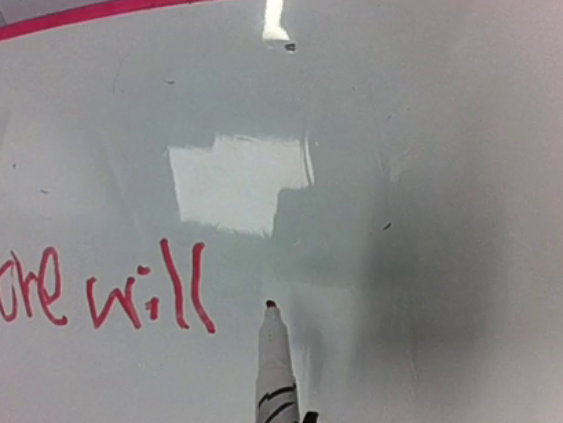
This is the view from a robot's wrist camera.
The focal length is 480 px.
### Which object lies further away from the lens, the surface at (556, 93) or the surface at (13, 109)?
the surface at (13, 109)

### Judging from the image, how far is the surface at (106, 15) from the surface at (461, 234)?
0.150 m

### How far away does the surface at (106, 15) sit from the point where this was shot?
0.157 m

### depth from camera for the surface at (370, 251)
0.163 m

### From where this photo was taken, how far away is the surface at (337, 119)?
0.155 m

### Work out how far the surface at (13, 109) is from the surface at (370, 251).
0.152 m

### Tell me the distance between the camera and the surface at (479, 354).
0.165 m

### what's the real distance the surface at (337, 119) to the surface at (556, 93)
0.078 m

